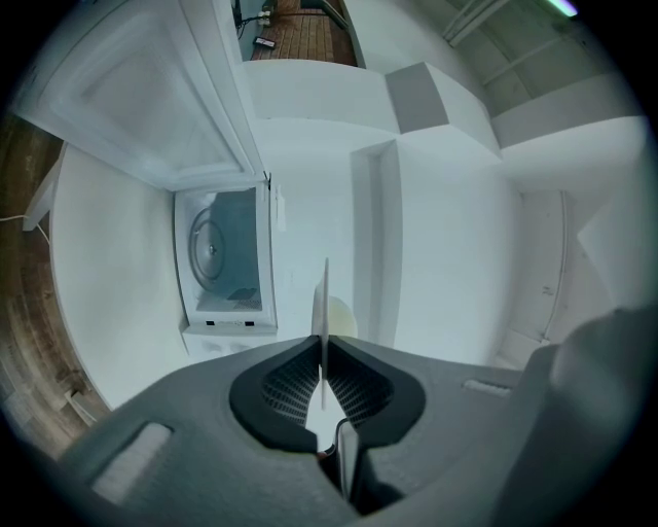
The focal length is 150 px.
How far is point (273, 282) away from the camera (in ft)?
1.087

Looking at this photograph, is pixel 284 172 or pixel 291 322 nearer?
pixel 284 172

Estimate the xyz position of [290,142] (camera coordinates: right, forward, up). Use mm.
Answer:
(-152, 554, 502)

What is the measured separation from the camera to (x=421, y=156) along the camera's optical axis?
559 millimetres

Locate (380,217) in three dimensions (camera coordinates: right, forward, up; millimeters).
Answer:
(270, 728, 215)

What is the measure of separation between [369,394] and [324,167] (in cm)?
76.9

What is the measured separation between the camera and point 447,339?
2.426 ft

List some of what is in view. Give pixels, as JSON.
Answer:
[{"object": "plate", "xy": [325, 300]}]

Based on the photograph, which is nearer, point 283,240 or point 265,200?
point 265,200

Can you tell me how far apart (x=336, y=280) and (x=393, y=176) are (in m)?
0.538

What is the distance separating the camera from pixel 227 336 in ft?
0.976

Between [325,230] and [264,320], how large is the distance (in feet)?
1.535

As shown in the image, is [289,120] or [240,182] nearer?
[240,182]

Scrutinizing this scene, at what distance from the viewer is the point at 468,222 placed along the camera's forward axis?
659 mm

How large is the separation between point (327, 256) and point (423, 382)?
65.8cm

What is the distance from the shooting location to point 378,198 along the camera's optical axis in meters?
0.714

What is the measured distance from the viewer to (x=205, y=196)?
0.329 metres

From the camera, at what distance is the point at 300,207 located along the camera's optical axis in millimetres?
652
